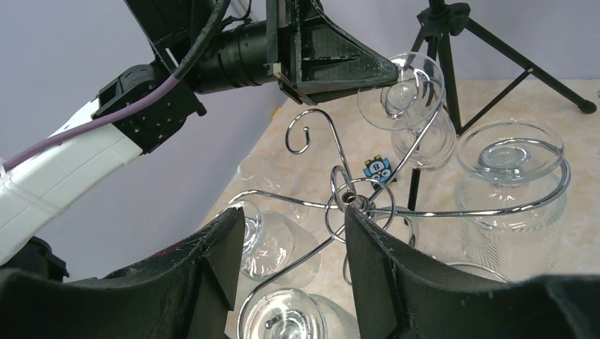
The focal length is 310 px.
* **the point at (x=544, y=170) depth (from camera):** 169 millimeters
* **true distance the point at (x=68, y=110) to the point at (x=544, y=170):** 739 millimeters
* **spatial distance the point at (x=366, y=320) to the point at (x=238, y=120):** 850 millimeters
